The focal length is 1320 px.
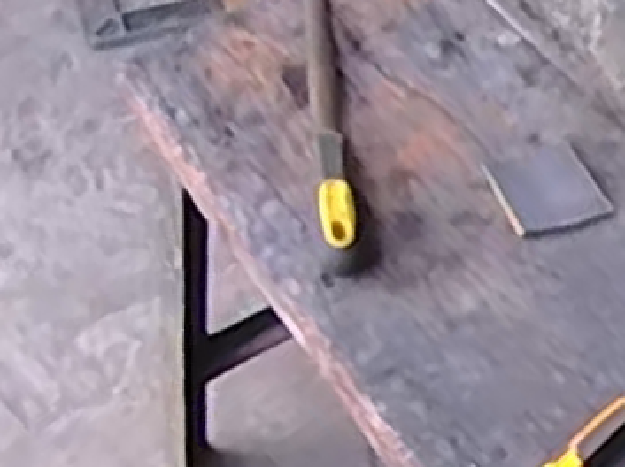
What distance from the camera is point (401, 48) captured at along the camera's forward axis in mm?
896

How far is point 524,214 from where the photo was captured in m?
0.77

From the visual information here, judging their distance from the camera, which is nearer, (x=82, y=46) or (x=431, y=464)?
(x=431, y=464)

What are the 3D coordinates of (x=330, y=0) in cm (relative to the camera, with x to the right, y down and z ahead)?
(1.3, -16.4, 93.0)

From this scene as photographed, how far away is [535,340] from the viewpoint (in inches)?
28.22

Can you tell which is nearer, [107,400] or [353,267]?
[353,267]

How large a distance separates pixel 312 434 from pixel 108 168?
0.41 m

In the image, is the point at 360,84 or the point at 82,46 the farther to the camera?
the point at 82,46

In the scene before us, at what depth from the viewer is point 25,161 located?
1431mm

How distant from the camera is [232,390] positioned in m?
1.18

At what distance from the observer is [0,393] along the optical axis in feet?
4.01

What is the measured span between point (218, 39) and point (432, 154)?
0.18 metres

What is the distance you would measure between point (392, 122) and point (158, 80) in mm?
164

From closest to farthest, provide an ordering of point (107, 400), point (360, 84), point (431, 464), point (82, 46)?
point (431, 464)
point (360, 84)
point (107, 400)
point (82, 46)

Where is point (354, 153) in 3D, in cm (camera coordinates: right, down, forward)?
(2.6, -5.0, 81.8)

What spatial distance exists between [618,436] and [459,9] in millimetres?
373

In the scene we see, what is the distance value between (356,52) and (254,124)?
0.10 metres

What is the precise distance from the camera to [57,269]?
1338 millimetres

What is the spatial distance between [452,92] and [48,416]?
1.748 ft

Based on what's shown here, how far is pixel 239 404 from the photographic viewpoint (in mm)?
1181

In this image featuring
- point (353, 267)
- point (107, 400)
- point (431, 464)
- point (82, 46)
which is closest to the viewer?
point (431, 464)

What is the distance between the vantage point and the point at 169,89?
87.7 cm

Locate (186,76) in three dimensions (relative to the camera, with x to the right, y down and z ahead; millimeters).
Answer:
(-83, -104, 883)
